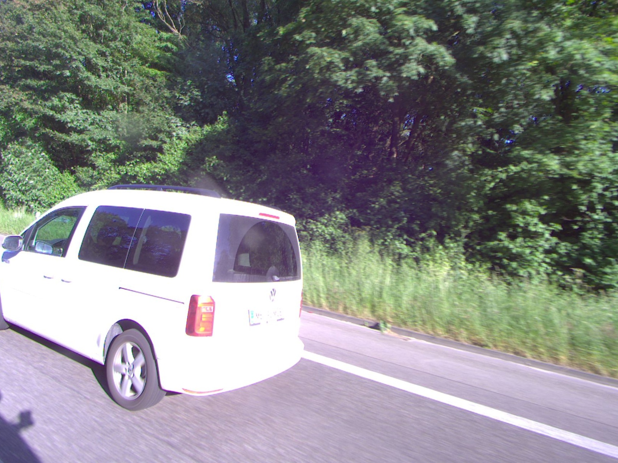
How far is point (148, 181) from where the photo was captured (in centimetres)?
1702

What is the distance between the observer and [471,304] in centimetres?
804

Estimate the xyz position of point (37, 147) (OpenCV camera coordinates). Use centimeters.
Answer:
(-1530, -454, 2113)

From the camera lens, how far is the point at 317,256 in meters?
2.74

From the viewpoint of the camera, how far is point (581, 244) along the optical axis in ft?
30.8

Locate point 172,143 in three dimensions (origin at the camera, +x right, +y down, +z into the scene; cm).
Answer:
(-610, -377, 1695)

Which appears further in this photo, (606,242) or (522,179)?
(522,179)

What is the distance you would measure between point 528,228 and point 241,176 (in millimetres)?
9319

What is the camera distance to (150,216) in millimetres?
3232

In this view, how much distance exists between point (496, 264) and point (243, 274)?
10.5 m

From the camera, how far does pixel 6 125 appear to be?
2088cm

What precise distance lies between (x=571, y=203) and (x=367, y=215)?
17.8ft

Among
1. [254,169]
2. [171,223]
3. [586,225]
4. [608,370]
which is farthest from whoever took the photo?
[254,169]

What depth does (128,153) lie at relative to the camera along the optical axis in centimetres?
1942

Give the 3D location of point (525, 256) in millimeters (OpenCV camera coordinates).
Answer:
(5585, 620, 10018)

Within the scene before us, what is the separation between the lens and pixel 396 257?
470 inches

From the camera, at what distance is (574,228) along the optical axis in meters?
10.6

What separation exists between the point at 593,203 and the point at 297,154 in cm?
865

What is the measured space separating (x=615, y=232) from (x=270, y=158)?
10622mm

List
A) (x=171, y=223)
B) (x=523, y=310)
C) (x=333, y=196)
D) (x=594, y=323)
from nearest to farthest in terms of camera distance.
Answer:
(x=171, y=223)
(x=594, y=323)
(x=523, y=310)
(x=333, y=196)

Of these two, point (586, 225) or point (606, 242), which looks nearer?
point (606, 242)

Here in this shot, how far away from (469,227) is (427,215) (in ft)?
3.93

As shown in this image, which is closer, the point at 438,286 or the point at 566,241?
the point at 438,286
